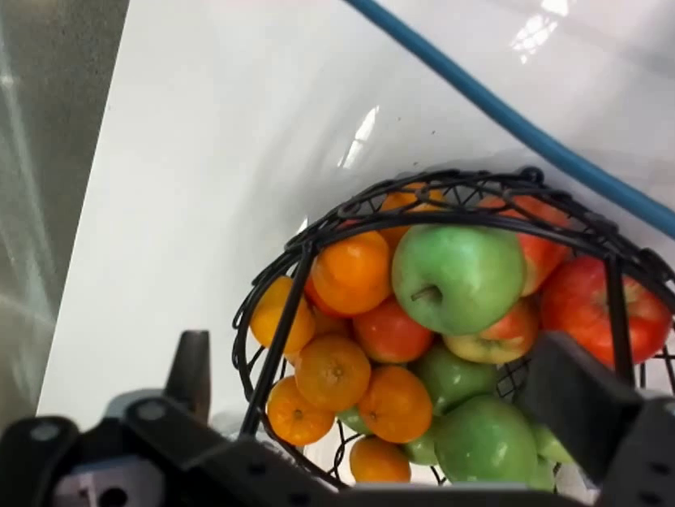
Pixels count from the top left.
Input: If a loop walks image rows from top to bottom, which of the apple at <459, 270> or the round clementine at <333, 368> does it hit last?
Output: the round clementine
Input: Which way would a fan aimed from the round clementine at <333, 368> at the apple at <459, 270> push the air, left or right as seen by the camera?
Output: right
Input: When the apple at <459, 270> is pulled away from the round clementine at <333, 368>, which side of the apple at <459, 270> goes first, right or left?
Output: right
